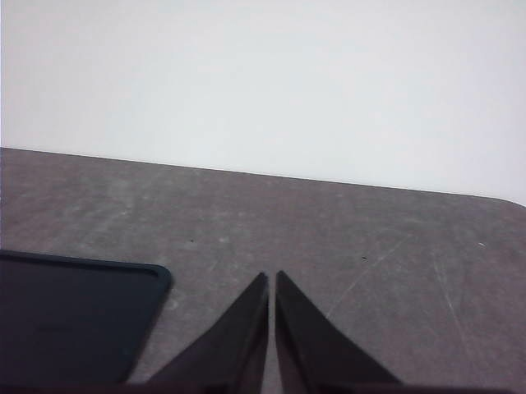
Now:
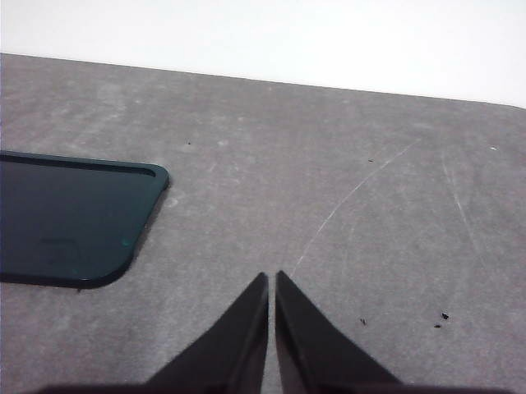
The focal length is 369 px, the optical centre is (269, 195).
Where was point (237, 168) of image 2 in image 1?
[236, 267]
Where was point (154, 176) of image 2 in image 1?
[156, 277]
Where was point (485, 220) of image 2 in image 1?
[476, 322]
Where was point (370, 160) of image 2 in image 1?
[363, 257]
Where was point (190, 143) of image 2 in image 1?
[192, 240]
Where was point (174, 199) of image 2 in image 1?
[175, 301]
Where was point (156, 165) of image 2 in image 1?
[158, 265]
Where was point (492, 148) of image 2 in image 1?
[481, 244]
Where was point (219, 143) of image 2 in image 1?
[220, 240]
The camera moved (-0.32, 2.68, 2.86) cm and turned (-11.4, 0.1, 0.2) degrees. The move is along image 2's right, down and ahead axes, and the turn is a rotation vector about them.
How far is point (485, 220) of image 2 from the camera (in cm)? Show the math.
Same point in image 1: (476, 322)
Lens distortion: small
Without the rotation = (476, 322) rotated by (11.4, -0.1, -0.2) degrees = (466, 243)
Shift in y = 243 - 220 = 23 px
Pixels from centre = 243 - 195 = 48 px
Depth = (focal length * move down - pixels from centre * move ahead) / shift = (369 * 2.68 - 48 * 2.86) / 23 = (988.92 - 137.28) / 23 = 851.64 / 23 = 37.0 cm
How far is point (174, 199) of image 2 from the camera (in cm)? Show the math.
Same point in image 1: (175, 301)
Lens distortion: small
Without the rotation = (175, 301) rotated by (11.4, -0.1, -0.2) degrees = (178, 225)
Shift in y = 225 - 199 = 26 px
Pixels from centre = 225 - 195 = 30 px
Depth = (focal length * move down - pixels from centre * move ahead) / shift = (369 * 2.68 - 30 * 2.86) / 26 = (988.92 - 85.8) / 26 = 903.12 / 26 = 34.7 cm
